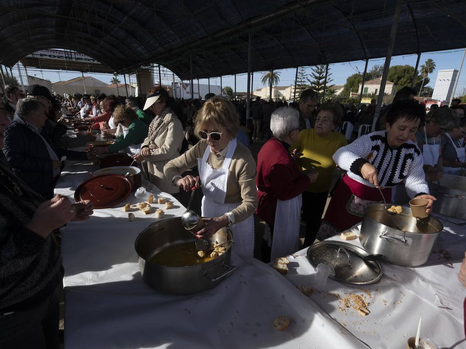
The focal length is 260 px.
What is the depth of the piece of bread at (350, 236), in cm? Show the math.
Endpoints: (340, 237), (357, 234)
True size ≈ 11.7 cm
Size in pixels = √((357 − 340)² + (237 − 234)²) = 17 px
Distance from the camera = focal length × true size ÷ size in pixels = 260 × 11.7 ÷ 17 = 178.9 cm
